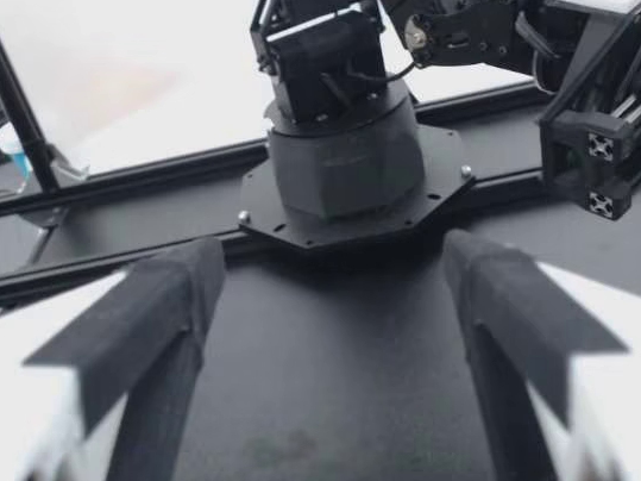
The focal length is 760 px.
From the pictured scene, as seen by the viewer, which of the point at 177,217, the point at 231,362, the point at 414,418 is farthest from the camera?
the point at 177,217

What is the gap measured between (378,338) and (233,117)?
39.8 centimetres

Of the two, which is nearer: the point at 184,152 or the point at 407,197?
the point at 407,197

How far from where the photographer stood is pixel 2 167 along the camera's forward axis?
3.20m

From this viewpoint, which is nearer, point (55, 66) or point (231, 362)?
point (231, 362)

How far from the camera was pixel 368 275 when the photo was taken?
0.59 metres

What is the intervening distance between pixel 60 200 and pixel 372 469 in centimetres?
52.9

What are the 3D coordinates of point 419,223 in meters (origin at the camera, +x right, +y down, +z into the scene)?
(0.077, -0.014, 0.595)

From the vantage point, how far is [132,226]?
0.74 metres

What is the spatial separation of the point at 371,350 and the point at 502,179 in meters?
0.21

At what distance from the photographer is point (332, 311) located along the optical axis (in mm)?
557

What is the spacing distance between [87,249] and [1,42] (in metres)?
0.22

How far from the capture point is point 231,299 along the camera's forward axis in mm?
598

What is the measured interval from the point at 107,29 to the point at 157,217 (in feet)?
0.65

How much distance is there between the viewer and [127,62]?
78.6 cm

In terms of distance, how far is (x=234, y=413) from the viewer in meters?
0.48

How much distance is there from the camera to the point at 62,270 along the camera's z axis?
66.1cm

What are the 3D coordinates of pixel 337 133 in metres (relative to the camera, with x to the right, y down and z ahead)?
(0.013, -0.081, 0.576)

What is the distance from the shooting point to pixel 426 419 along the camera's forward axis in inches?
17.60

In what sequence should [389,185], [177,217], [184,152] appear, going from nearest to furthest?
[389,185] < [177,217] < [184,152]

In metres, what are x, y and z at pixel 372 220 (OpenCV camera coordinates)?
(0.042, -0.016, 0.608)

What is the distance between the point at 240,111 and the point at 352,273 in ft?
1.02

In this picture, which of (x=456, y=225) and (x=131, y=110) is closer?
(x=456, y=225)
